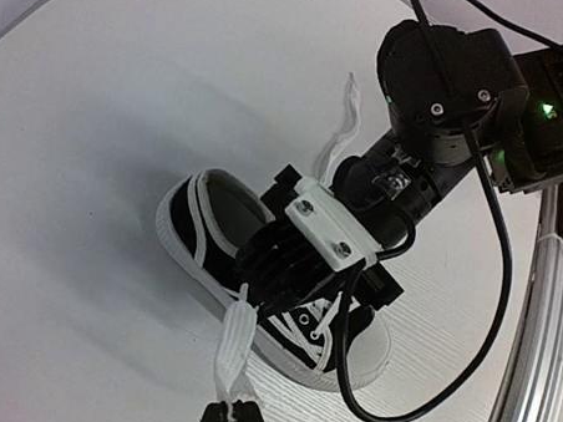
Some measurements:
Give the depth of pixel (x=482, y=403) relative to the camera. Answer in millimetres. The camera is 427 mm from pixel (x=482, y=403).
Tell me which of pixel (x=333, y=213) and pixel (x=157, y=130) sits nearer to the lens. Closer: pixel (x=333, y=213)
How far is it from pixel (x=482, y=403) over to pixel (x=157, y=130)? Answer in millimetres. The distance is about 470 mm.
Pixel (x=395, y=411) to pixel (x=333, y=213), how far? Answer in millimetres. They're about 275 mm apart.
